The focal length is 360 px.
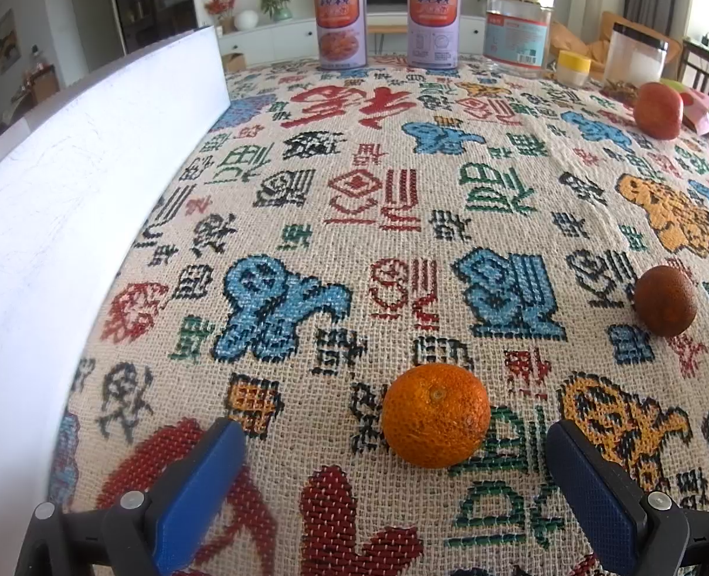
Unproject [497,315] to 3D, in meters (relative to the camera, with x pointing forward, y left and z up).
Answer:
(0.136, -0.057, -0.011)

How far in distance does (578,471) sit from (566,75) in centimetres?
50.0

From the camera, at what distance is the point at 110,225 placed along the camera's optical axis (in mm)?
172

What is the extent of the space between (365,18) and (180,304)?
0.41m

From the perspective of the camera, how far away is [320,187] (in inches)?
8.16

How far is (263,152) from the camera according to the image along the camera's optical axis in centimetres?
25.3

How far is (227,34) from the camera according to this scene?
86.38 inches

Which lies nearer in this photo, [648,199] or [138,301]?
[138,301]

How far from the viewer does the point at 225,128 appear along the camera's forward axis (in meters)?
0.30

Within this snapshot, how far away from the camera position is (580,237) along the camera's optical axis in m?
0.16

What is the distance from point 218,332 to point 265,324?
21 millimetres

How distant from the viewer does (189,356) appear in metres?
0.14

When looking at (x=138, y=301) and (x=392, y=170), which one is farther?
(x=392, y=170)

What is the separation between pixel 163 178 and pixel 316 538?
24.7 centimetres

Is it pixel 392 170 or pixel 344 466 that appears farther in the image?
pixel 392 170

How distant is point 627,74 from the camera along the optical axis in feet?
1.08

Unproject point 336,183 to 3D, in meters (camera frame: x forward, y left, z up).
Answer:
(0.208, 0.011, 0.062)
